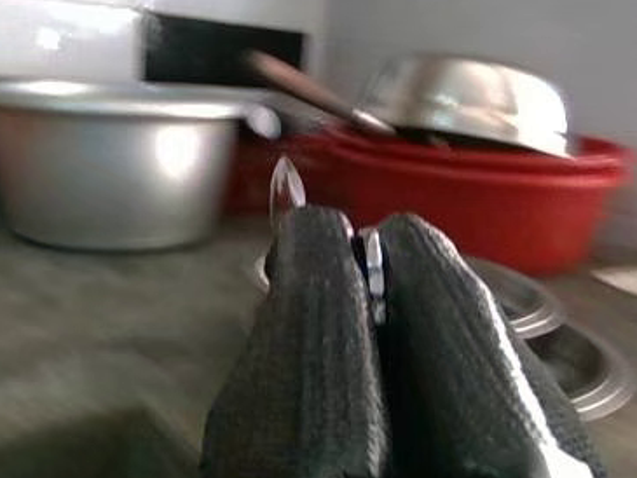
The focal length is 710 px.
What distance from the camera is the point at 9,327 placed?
16.31 inches

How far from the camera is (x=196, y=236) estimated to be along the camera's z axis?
61.6 cm

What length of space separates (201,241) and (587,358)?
0.355 metres

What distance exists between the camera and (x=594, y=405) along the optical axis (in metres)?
0.328

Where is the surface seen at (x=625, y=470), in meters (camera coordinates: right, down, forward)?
(0.136, 0.102, 0.329)

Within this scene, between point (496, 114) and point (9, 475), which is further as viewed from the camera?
point (496, 114)

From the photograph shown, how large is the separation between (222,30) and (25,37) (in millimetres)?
270

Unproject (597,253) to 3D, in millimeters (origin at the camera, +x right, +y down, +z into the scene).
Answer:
(279, 14, 721)

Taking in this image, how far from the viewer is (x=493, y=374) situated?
2.56 inches

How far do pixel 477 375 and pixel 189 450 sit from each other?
27.0cm

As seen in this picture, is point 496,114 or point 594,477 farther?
point 496,114

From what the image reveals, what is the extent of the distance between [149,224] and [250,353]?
51.7 centimetres

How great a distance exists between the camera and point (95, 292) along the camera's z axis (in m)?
0.483

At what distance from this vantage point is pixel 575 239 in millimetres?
623

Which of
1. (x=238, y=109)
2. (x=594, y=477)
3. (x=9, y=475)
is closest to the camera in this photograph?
(x=594, y=477)

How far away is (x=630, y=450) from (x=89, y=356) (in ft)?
0.900

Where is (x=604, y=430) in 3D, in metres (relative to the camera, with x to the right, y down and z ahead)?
(0.141, 0.093, 0.363)

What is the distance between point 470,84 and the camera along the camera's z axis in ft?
1.999

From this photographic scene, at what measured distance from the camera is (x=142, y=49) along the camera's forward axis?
906 mm

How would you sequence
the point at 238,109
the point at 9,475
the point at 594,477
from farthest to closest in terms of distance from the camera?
the point at 238,109 → the point at 9,475 → the point at 594,477

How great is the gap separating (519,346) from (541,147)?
54.1 centimetres

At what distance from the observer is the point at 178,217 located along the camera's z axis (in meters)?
0.586
